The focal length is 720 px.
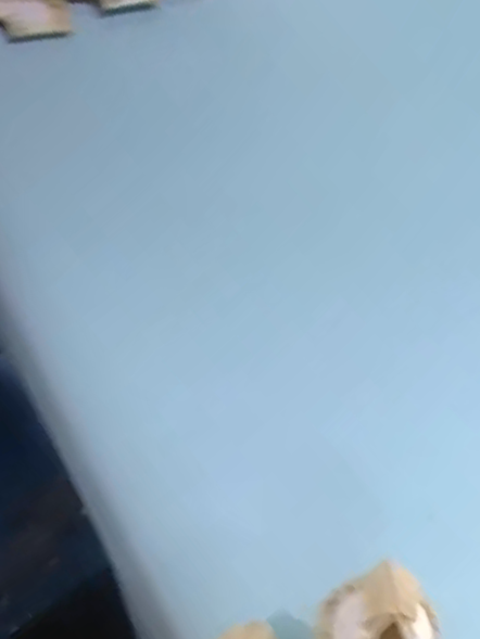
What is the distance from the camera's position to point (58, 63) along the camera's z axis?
18.55 inches

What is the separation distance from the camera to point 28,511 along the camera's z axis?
1.096 meters

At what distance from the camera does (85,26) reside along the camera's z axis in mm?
468

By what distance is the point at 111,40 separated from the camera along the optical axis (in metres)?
0.470

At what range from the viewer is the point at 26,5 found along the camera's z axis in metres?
0.465

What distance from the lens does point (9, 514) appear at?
3.618 ft

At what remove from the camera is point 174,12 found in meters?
0.483

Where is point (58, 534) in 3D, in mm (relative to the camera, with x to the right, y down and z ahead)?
(-248, 297, 1030)

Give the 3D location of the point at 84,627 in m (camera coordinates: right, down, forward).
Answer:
(-0.104, 0.208, 0.502)

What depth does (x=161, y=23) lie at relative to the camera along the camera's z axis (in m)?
0.481

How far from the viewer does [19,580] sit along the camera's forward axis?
39.18 inches

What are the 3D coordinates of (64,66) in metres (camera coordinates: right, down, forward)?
(-0.110, -0.161, 0.473)
